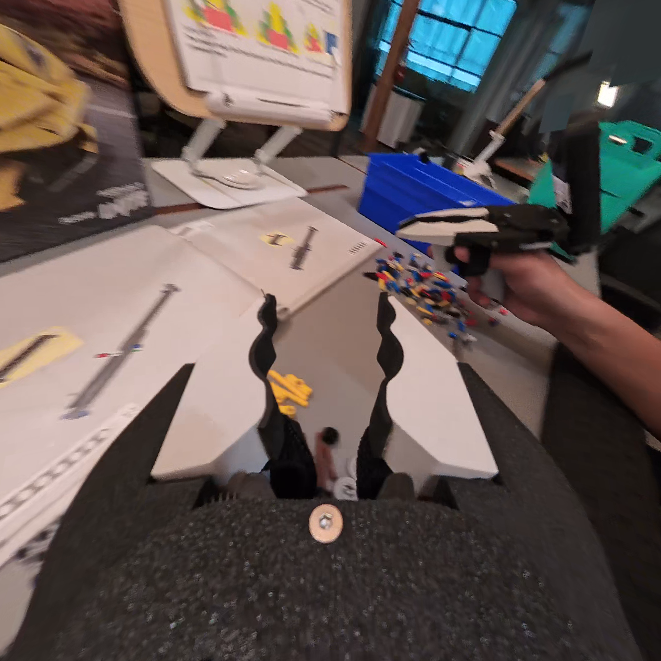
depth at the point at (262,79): 0.352 m
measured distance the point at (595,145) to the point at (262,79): 0.369 m
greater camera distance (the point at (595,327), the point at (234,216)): The point at (234,216)
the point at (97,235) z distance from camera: 0.302 m
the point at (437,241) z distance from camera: 0.302 m
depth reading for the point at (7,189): 0.225 m
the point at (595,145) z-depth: 0.232 m
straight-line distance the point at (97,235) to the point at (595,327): 0.545 m
